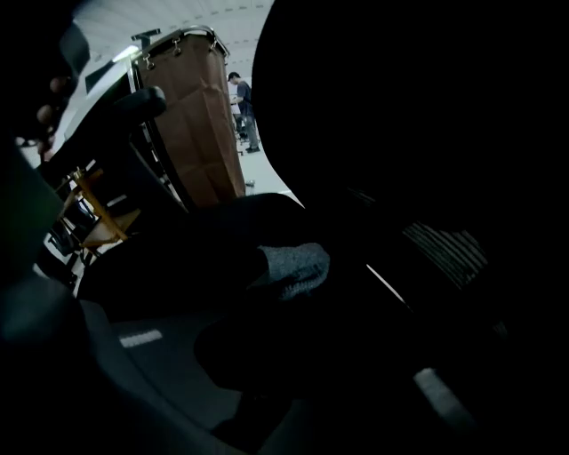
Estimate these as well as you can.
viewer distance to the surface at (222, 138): 18.9 in
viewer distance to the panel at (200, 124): 15.7 in
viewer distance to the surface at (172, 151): 16.5 in
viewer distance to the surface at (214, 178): 23.0 in
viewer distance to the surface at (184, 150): 17.7 in
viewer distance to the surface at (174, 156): 17.3 in
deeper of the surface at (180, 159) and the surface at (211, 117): the surface at (180, 159)
